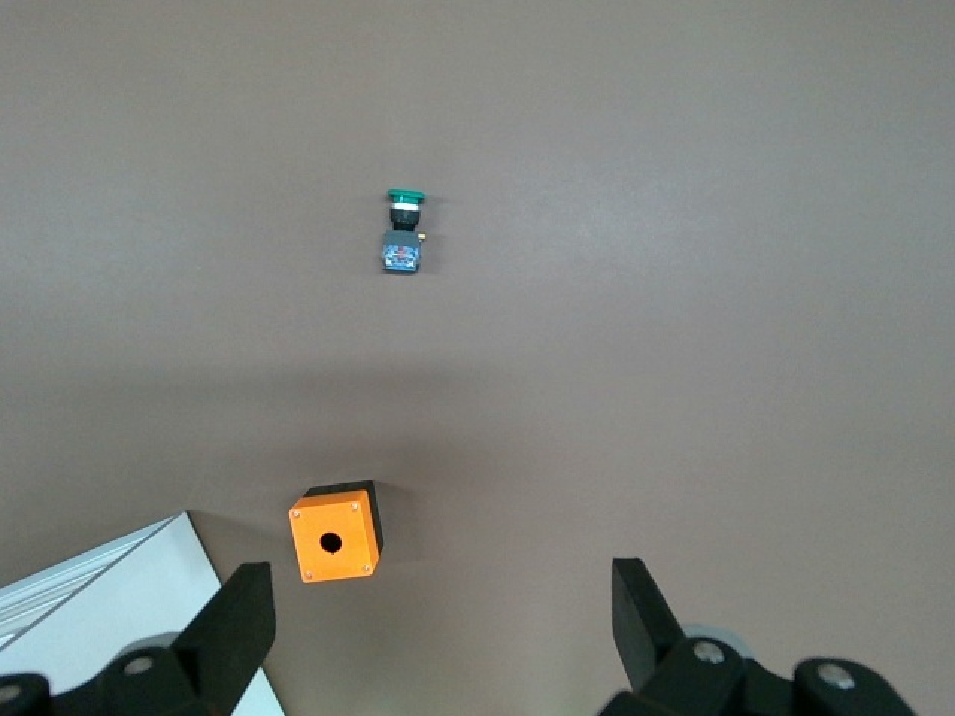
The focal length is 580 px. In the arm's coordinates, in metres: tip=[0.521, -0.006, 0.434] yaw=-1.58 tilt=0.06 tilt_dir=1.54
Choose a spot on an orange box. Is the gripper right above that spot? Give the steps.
Orange box: pixel (336, 525)
Where the gripper would land: (490, 368)
Gap right in the picture ~ -0.150 m
Gap up in the picture ~ -0.147 m
Picture right, in the arm's axes = (cos(yaw), sin(yaw)) = (cos(-1.58), sin(-1.58)) = (-0.009, -1.000)
Picture up, in the arm's axes = (-sin(yaw), cos(yaw)) = (1.000, -0.009)
Move = gap right * picture right + gap up * picture up = -0.150 * (-0.009, -1.000) + (-0.147) * (1.000, -0.009) = (-0.146, 0.151) m
Target = tip + move = (0.521, -0.006) + (-0.146, 0.151) = (0.375, 0.145) m
Distance to move = sqrt((-0.146)**2 + 0.151**2) = 0.210 m
Lined up (within 0.02 m)? 0.210 >= 0.02, so no
